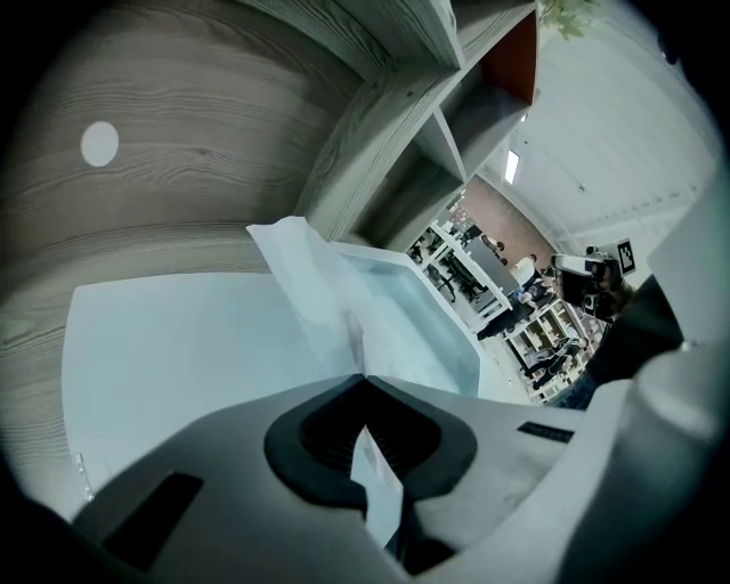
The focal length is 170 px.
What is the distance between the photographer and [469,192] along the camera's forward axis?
157.69 inches

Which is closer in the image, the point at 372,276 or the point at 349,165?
the point at 349,165

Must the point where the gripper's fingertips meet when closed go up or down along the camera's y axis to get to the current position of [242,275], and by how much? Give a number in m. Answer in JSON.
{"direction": "up", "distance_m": 0.076}

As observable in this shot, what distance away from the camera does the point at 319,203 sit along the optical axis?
0.245 metres

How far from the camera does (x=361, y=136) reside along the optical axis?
0.581ft

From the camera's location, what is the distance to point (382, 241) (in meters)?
0.482

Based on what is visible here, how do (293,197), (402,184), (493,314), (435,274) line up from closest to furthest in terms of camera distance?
(293,197) < (402,184) < (493,314) < (435,274)

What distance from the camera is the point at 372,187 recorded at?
0.195m

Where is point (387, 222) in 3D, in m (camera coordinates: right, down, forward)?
(0.067, -0.196, 0.460)

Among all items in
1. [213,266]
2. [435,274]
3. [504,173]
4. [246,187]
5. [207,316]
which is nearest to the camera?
[207,316]

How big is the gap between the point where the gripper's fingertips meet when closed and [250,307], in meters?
0.156

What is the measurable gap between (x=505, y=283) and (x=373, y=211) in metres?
2.245

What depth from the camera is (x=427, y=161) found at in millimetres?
352

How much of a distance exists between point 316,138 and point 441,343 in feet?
1.329

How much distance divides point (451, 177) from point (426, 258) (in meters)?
3.000

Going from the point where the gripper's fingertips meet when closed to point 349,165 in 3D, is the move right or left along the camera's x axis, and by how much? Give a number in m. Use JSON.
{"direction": "left", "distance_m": 0.026}

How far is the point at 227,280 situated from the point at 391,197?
0.421 m

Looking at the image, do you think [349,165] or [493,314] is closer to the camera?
[349,165]

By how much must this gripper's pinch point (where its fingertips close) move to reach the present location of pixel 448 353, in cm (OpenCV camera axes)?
(15.1, 5.9, 18.2)

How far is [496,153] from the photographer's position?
2.565 meters

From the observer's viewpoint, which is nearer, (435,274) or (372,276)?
(372,276)

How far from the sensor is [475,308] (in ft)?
10.187

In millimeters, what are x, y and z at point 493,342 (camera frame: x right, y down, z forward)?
(2547, 980, 2845)

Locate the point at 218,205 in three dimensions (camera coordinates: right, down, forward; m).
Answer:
(-0.215, -0.129, 0.195)

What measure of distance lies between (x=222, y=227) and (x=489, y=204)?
561.8cm

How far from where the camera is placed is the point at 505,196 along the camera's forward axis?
3.474 m

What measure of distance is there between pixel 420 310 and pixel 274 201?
1.092ft
